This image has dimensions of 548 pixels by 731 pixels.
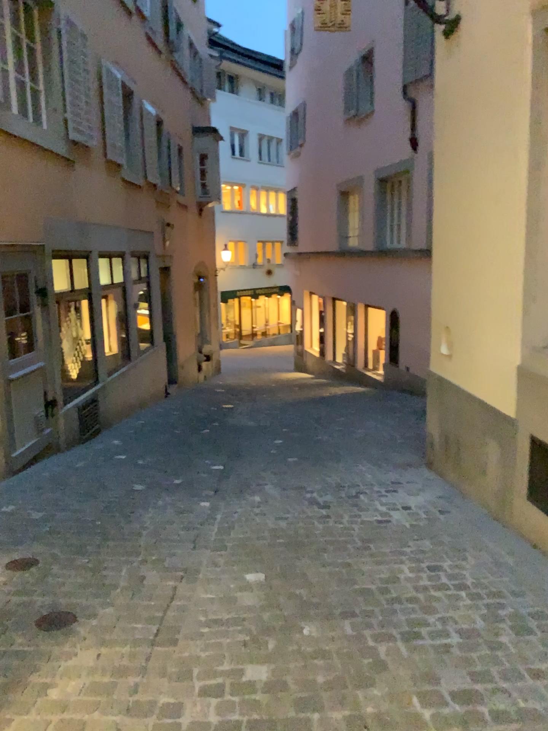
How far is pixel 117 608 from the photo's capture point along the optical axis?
287 cm

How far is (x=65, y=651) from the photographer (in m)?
2.49

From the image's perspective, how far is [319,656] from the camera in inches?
93.7

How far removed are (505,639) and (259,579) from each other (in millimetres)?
1221

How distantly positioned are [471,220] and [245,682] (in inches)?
129

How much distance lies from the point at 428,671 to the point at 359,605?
1.85 ft

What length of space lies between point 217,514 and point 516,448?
6.64ft

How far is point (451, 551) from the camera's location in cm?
339

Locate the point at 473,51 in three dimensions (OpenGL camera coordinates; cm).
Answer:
(133, 203, -399)

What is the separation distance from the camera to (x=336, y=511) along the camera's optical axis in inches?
164

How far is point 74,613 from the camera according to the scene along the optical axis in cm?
281

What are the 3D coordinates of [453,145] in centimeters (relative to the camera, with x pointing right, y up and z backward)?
(134, 157, -445)

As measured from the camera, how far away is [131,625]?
270 centimetres

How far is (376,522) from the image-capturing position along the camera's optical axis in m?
3.91

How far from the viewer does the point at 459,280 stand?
14.7ft

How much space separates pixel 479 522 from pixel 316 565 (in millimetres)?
1223

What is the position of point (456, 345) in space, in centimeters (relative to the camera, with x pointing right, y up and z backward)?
(140, 9, -458)
